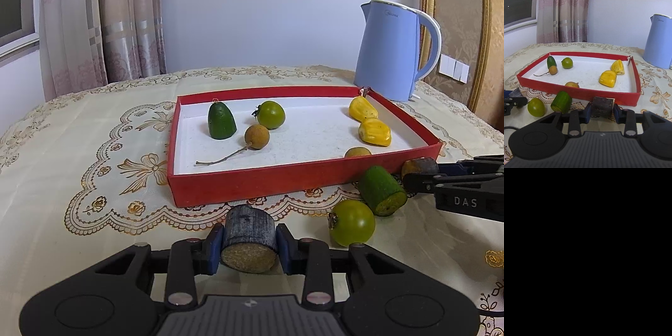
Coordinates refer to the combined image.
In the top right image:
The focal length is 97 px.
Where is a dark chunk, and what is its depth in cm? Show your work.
Position in the image: (602, 108)
Endpoints: (601, 117), (603, 97)
Span in the image = sqrt((603 - 601)**2 + (117 - 97)**2) = 20 px
Physical span ~ 3.2 cm
Depth = focal length * physical span / span in the image = 97 * 3.2 / 20 = 15.5 cm
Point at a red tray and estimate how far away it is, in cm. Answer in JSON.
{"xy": [584, 93], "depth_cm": 17.5}
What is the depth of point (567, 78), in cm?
24.8
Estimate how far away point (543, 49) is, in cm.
48.4
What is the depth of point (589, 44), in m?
0.551
